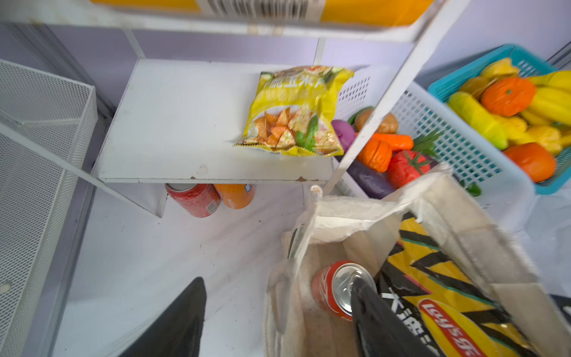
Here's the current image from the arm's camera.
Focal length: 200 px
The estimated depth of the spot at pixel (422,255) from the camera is 184 millimeters.
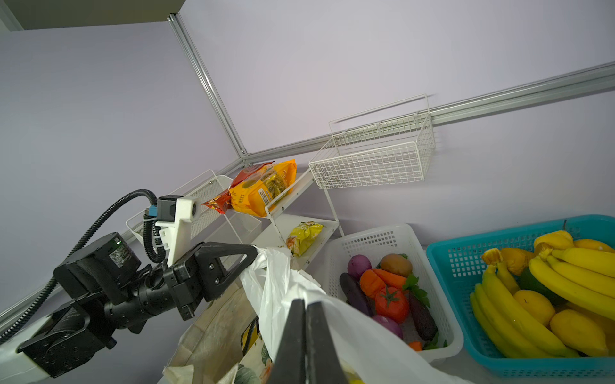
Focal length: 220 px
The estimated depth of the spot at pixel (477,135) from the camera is 481 millimeters.
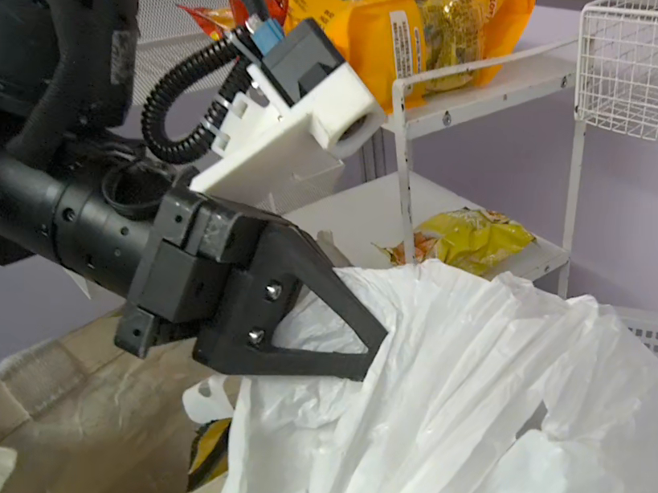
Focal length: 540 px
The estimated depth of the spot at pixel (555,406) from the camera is 178 millimeters.
